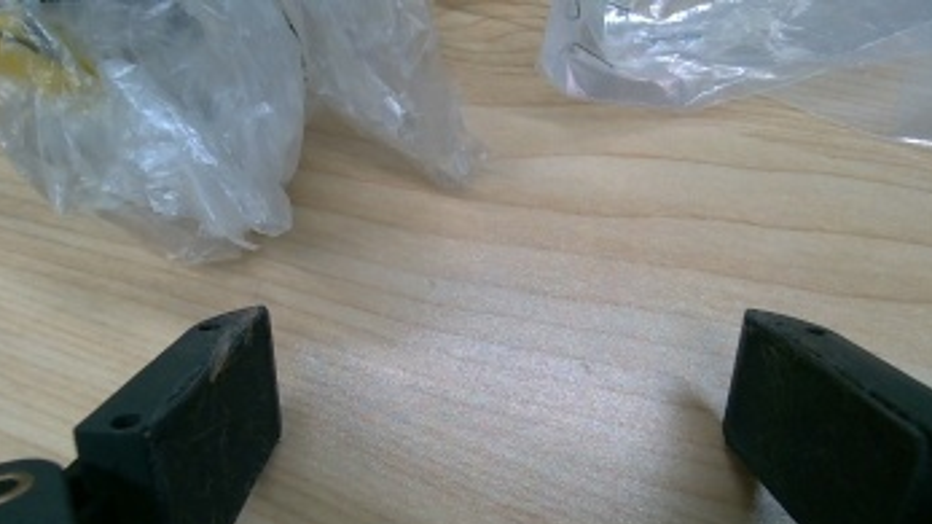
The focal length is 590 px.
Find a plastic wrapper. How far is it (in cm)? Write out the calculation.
Position in the image: (371, 49)
Edges: (332, 107), (441, 68)
Size in the image = sqrt((441 - 332)^2 + (107 - 68)^2) = 116 px
Physical size: about 2.1 cm
Depth = focal length * physical size / size in the image = 590 * 2.1 / 116 = 10.7 cm
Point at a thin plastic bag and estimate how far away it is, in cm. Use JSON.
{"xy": [640, 52], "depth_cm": 14.0}
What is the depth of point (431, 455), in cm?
10.0
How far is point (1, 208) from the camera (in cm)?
12.3
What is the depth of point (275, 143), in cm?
9.7
